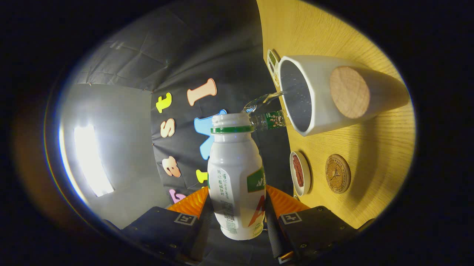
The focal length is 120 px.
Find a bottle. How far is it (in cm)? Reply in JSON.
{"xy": [236, 177], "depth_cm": 8.8}
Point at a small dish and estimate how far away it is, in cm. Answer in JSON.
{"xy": [299, 174], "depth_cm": 32.9}
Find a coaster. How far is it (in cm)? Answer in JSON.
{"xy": [337, 174], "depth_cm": 15.4}
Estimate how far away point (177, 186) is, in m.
0.954
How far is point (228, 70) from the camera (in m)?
0.754
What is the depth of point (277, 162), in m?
0.720
